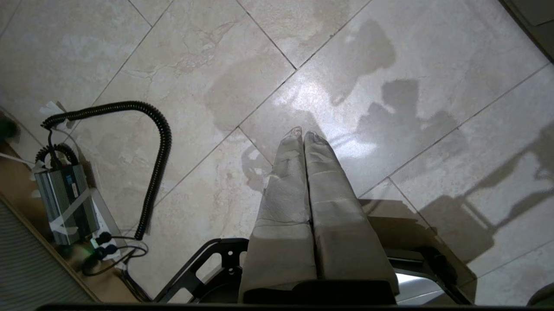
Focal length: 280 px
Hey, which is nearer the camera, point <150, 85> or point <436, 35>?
Point <436, 35>.
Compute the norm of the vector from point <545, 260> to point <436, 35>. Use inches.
23.2 inches.
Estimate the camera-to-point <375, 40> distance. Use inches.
25.5 inches.
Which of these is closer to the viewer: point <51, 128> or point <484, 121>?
Point <484, 121>.
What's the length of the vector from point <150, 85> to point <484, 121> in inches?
33.9 inches.
